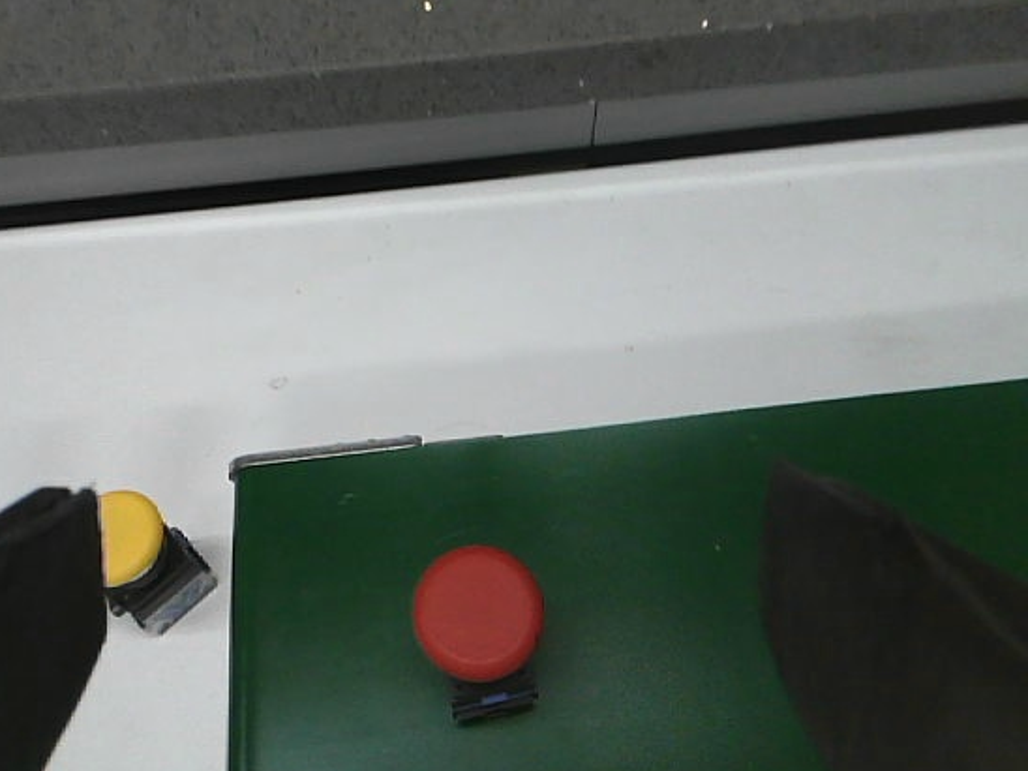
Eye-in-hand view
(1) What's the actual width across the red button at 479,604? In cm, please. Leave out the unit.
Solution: 4.1
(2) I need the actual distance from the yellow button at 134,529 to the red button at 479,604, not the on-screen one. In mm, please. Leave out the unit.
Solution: 144
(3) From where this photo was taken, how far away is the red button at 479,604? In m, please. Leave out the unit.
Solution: 0.294
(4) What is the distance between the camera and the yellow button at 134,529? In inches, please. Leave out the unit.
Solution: 14.0
